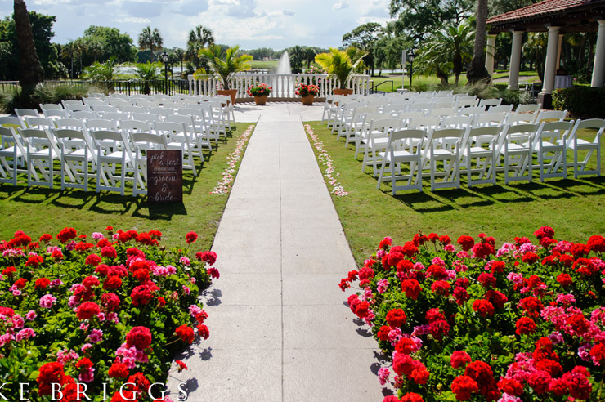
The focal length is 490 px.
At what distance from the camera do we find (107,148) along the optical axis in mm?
8903

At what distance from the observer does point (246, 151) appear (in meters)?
11.4

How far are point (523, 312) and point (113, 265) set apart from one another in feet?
11.0

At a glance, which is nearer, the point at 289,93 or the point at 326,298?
the point at 326,298

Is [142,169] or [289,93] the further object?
[289,93]

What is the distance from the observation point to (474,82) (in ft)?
66.4

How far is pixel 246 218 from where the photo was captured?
6.78 meters

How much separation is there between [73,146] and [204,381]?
696 centimetres

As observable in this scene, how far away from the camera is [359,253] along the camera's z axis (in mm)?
5590

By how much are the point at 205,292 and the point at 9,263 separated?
177 centimetres

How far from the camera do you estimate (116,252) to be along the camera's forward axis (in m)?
4.39

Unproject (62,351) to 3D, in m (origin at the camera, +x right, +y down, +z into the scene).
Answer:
(-1.48, 0.93, 2.96)

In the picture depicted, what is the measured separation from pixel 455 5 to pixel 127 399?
210 feet

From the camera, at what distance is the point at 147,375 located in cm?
315

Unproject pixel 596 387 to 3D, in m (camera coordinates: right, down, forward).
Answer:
(1.66, 1.06, 2.83)

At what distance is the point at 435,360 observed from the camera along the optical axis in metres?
3.29

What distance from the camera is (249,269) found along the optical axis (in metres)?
5.18

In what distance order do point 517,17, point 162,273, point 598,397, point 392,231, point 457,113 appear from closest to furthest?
1. point 598,397
2. point 162,273
3. point 392,231
4. point 457,113
5. point 517,17

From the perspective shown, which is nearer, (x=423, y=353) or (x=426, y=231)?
(x=423, y=353)

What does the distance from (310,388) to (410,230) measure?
3459 mm

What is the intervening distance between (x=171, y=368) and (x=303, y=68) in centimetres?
6356

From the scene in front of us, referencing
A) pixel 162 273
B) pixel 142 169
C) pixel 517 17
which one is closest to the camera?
pixel 162 273

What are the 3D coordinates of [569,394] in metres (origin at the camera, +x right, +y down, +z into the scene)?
(1.38, 1.00, 2.59)
